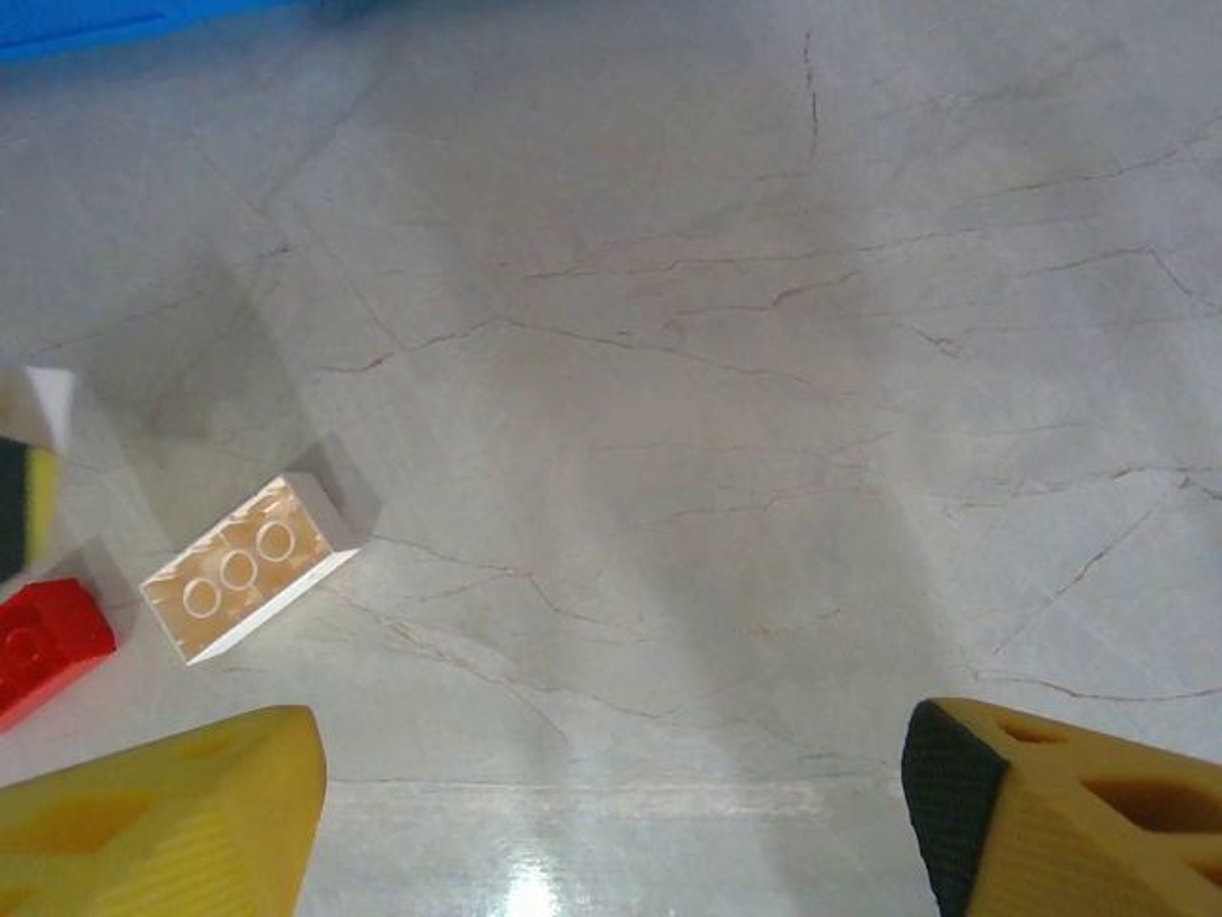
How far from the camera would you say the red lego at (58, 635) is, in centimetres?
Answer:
Roughly 25.0 cm.
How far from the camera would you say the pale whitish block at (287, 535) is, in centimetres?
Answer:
Roughly 23.9 cm.
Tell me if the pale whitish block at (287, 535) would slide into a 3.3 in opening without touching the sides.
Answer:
Yes
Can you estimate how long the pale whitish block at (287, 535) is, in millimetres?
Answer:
67 mm or so.
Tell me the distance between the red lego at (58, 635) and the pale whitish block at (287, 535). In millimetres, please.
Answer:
That's roughly 91 mm.
